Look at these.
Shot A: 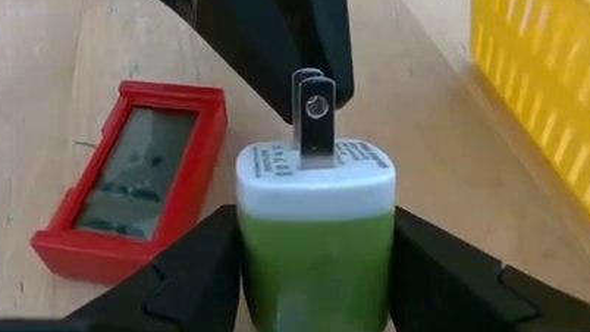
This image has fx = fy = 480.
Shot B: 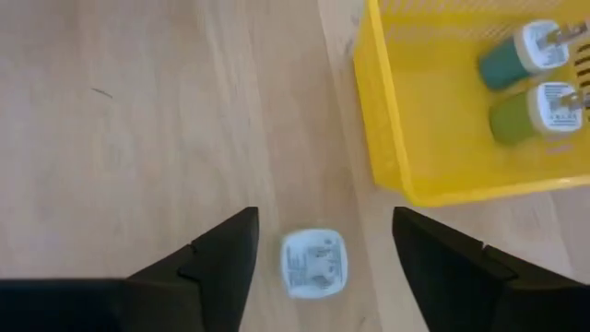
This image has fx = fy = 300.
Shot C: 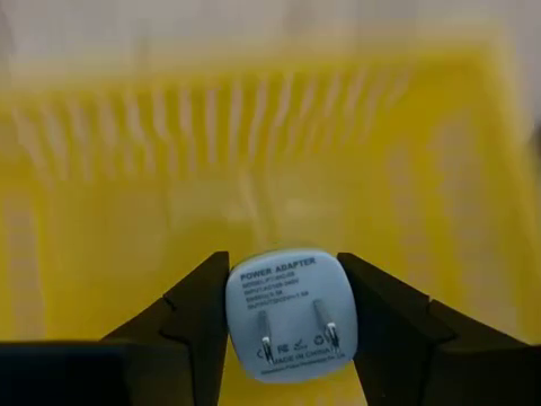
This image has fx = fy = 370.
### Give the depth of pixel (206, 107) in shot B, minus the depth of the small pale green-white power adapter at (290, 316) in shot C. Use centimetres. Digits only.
8.6

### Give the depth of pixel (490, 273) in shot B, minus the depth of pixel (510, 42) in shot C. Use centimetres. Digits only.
-9.8

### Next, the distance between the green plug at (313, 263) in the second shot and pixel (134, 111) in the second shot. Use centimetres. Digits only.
12.3

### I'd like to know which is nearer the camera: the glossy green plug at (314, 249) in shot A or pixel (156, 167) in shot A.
glossy green plug at (314, 249) in shot A

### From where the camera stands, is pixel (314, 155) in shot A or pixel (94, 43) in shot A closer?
pixel (314, 155) in shot A

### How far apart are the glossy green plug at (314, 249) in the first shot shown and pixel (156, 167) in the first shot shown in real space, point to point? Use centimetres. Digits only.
6.3

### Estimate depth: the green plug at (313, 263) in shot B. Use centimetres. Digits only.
14.9

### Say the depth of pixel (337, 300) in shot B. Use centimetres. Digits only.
16.3

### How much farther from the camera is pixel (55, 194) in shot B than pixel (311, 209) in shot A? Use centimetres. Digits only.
6.1

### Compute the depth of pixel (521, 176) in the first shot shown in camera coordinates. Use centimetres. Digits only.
14.6

